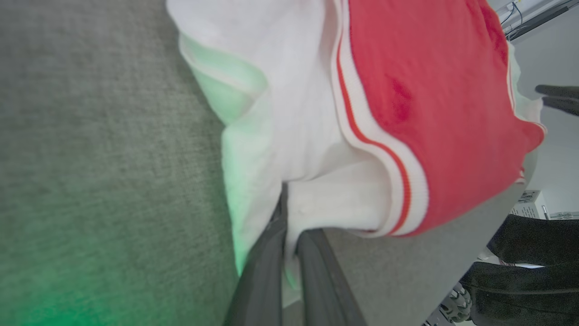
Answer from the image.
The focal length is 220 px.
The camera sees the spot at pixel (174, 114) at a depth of 75 mm.
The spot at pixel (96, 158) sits 61 mm from the camera.
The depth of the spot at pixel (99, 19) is 63 mm.
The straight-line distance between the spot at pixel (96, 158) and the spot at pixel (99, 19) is 42 mm.
